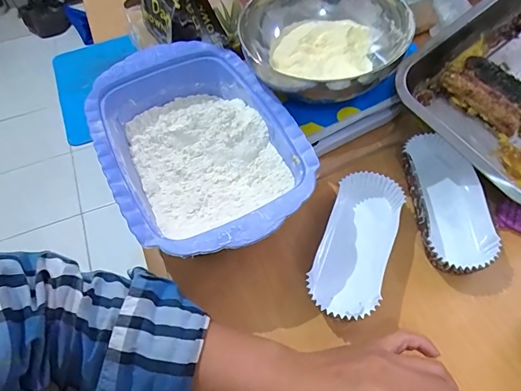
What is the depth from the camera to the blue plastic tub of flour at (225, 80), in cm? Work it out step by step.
Edges: (150, 46), (248, 245)
Actual size parallel to the image plane ≈ 22.4 cm
Apparent size = √((248 − 150)² + (245 − 46)²) = 222 px
Focal length ≈ 390 px
Distance from the camera = focal length × actual size / apparent size = 390 × 22.4 / 222 = 39.4 cm
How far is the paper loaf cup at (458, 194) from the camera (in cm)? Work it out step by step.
Edges: (425, 133), (470, 273)
Actual size parallel to the image plane ≈ 14.2 cm
Apparent size = √((470 − 425)² + (273 − 133)²) = 147 px
Distance from the camera = focal length × actual size / apparent size = 390 × 14.2 / 147 = 37.7 cm
